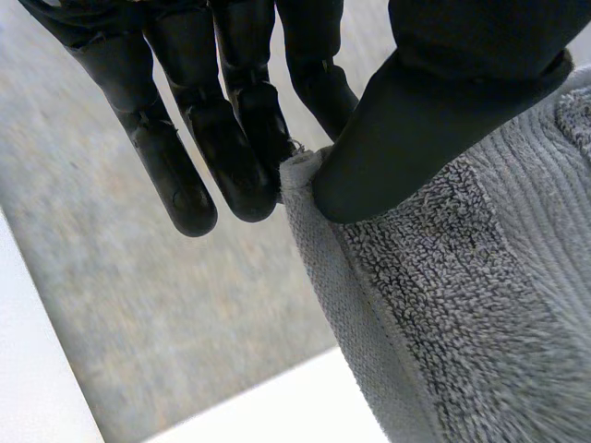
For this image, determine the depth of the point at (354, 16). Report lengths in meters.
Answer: 0.680
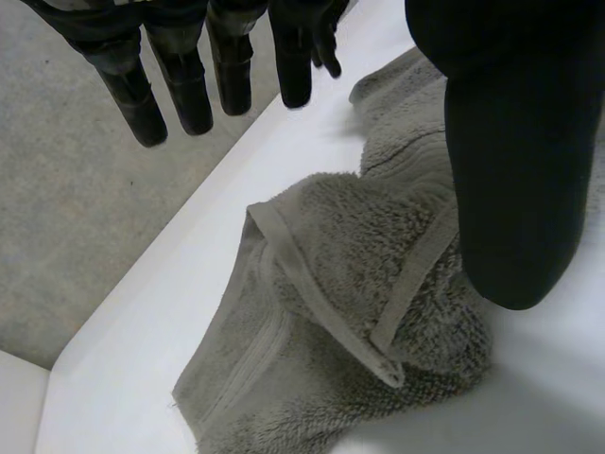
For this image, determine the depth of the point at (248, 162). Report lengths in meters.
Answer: 0.657
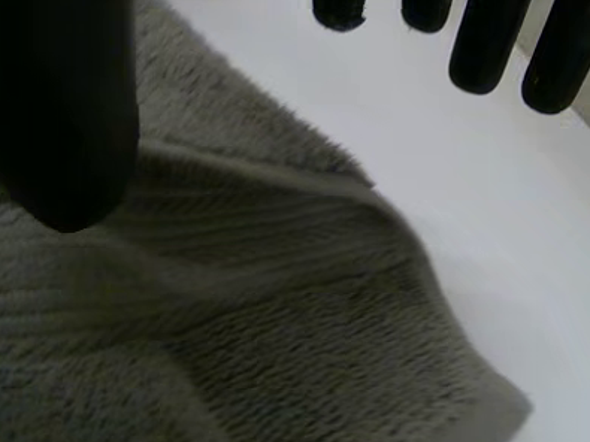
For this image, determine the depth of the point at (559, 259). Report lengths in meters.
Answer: 0.350
